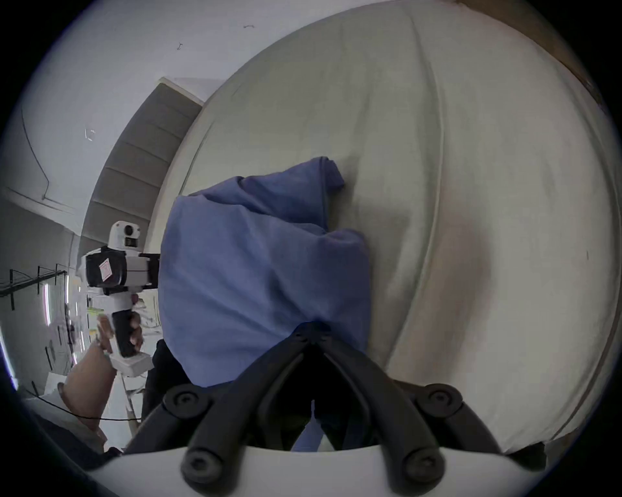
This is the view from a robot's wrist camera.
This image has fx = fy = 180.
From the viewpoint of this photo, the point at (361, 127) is 12.2 cm away.
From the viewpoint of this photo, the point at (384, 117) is 11.3 cm away.
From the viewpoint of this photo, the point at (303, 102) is 17.3 cm away.
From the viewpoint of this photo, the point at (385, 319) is 8.9 cm away.
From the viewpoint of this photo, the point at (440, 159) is 8.7 cm away.
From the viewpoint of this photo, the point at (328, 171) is 11.5 cm away.
